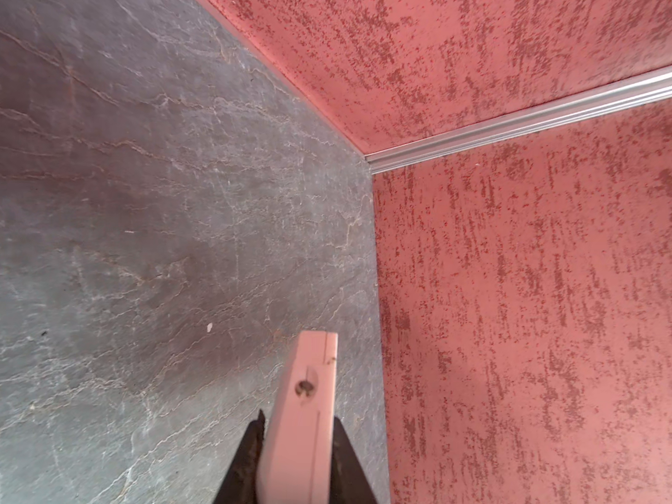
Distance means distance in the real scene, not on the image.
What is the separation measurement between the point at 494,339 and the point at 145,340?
0.61 metres

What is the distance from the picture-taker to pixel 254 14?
34.0 centimetres

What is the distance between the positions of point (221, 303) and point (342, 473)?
22.6 centimetres

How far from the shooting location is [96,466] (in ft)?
0.55

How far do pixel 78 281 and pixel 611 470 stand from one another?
2.496 feet

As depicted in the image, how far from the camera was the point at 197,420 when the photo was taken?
0.23 m

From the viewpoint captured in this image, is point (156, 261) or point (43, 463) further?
point (156, 261)

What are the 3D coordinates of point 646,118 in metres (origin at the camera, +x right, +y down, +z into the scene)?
(0.484, -0.197, 0.572)

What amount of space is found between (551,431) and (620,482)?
0.313ft

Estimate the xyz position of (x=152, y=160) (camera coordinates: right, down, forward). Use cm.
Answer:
(-14.1, -6.5, 22.1)

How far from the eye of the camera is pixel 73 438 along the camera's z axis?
15.7 cm

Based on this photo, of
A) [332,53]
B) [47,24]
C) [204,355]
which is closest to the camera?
[47,24]

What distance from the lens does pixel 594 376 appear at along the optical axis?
0.57 meters

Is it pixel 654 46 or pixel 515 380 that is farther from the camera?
pixel 515 380

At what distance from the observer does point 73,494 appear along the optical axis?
155mm

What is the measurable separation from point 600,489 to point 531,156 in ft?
1.73

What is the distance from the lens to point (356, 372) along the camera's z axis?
0.53m

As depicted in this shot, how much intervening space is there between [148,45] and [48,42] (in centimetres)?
7.4

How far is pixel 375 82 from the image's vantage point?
478mm

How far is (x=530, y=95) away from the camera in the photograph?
0.57 metres

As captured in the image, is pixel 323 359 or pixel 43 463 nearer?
pixel 323 359

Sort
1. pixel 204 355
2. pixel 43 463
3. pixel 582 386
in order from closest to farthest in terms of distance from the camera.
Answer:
pixel 43 463 < pixel 204 355 < pixel 582 386

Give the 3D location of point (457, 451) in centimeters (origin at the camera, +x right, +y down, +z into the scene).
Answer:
(23.0, 36.5, 63.8)
